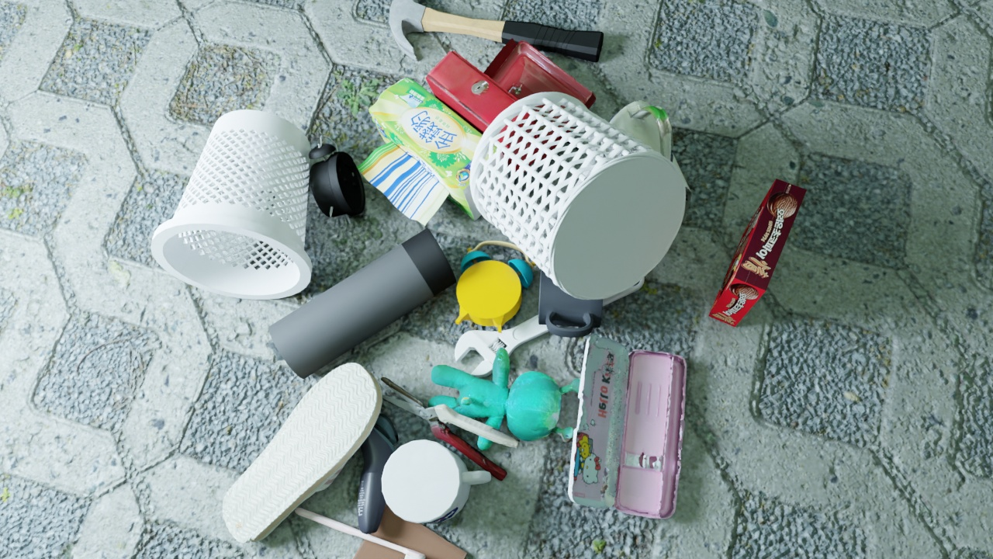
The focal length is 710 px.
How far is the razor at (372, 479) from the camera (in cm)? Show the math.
Opposite edges: (385, 415), (362, 531)
Physical size across the line of sight ≈ 14.7 cm
Size in the image = √((385 − 362)² + (531 − 415)²) = 118 px
Distance from the camera = focal length × physical size / size in the image = 710 × 14.7 / 118 = 88.4 cm
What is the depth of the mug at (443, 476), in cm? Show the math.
Opposite edges: (381, 478), (491, 478)
Physical size across the line of sight ≈ 13.1 cm
Size in the image = 491 − 381 = 110 px
Distance from the camera = focal length × physical size / size in the image = 710 × 13.1 / 110 = 84.6 cm
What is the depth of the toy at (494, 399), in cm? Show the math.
Opposite edges: (431, 374), (572, 428)
Physical size across the line of sight ≈ 18.7 cm
Size in the image = √((572 − 431)² + (428 − 374)²) = 151 px
Distance from the camera = focal length × physical size / size in the image = 710 × 18.7 / 151 = 87.9 cm
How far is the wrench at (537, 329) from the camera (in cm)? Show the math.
Opposite edges: (456, 342), (642, 286)
Physical size across the line of sight ≈ 25.5 cm
Size in the image = √((642 − 456)² + (342 − 286)²) = 194 px
Distance from the camera = focal length × physical size / size in the image = 710 × 25.5 / 194 = 93.3 cm
